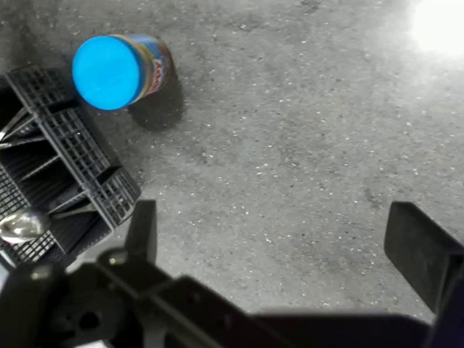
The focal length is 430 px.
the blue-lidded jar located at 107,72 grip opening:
7.0 centimeters.
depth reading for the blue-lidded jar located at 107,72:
42.1 centimeters.
